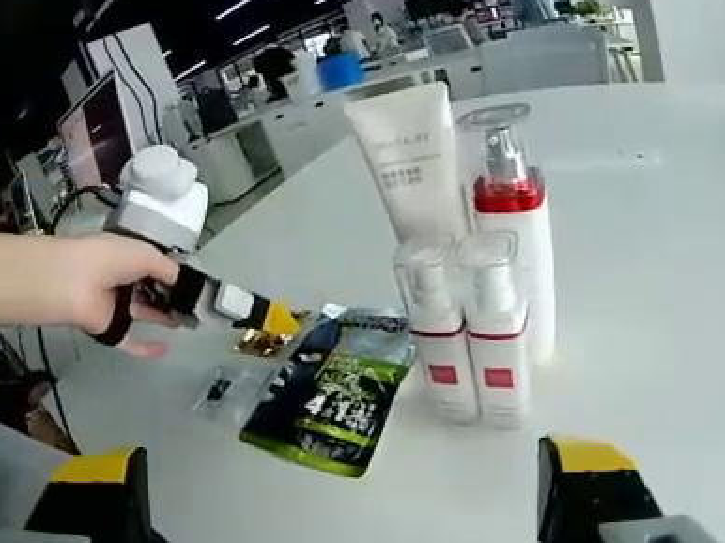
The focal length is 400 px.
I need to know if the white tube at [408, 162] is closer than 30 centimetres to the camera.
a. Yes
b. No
a.
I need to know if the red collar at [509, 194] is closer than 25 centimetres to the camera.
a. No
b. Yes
b.
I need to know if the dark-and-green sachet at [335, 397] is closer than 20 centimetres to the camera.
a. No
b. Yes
a.
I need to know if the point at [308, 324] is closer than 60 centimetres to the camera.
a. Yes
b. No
a.
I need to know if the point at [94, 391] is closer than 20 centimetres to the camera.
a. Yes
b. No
b.
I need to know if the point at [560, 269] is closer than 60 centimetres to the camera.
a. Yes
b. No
a.
